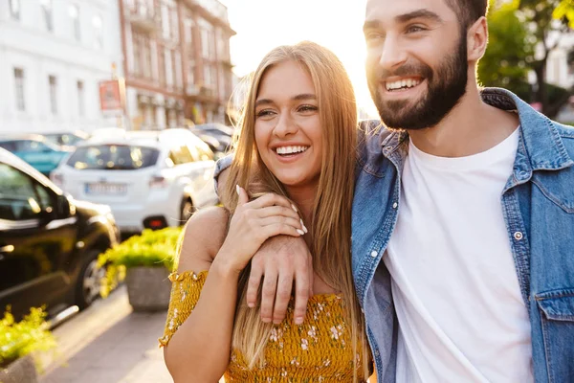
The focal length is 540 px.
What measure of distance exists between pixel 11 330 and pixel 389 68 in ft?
8.38

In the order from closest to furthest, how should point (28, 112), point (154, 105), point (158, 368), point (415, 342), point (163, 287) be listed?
point (415, 342) < point (158, 368) < point (163, 287) < point (28, 112) < point (154, 105)

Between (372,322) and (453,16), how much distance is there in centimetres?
117

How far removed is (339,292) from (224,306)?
1.58 feet

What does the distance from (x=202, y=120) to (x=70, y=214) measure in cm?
3982

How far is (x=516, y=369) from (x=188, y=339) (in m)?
1.16

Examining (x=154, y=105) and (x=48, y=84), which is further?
(x=154, y=105)

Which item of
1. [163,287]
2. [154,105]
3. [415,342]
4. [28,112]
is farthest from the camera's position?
[154,105]

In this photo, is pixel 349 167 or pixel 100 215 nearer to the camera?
pixel 349 167

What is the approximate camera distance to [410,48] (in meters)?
1.96

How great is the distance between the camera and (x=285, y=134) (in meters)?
2.17

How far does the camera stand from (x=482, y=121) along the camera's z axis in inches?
78.8

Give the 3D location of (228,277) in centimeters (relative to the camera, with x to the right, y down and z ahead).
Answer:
(-22, 32, 198)

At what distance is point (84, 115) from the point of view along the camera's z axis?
26984 mm

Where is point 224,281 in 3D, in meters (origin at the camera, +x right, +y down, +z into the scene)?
(-0.23, 0.34, 1.99)

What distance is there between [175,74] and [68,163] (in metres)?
32.4

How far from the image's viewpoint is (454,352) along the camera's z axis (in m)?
1.81

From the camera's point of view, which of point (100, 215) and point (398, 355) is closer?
point (398, 355)

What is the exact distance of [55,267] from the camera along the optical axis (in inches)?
196

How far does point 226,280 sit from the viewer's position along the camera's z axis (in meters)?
1.99

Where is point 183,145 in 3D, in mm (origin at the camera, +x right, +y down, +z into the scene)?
(-1858, -831, 9578)

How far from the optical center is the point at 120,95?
46.8 feet

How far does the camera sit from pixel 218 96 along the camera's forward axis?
161 feet
